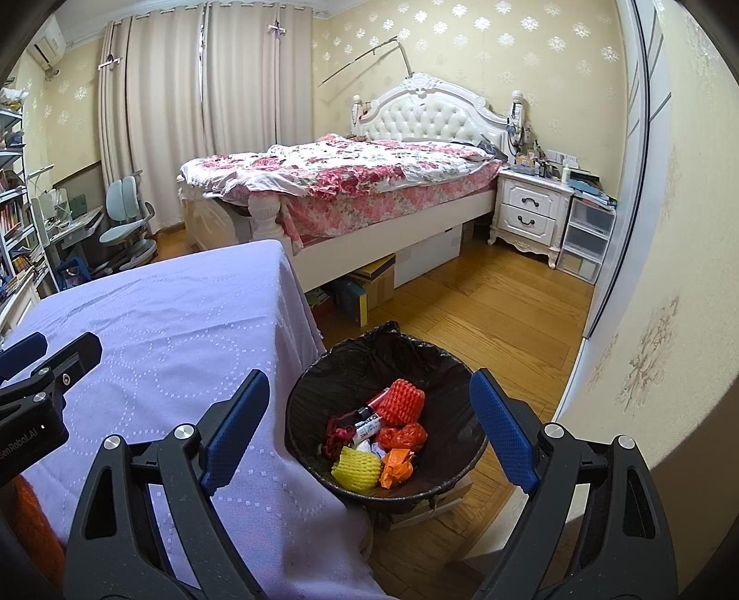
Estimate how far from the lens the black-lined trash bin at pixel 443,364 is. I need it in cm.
Its depth is about 42.6 cm.
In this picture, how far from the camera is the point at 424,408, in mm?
It's 420 mm away.
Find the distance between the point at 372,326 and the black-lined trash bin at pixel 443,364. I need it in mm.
About 787 mm.
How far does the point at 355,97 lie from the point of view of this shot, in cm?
264.2 cm.
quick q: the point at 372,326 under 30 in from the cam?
No
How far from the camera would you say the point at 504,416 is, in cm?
I'd say 7.9 cm.
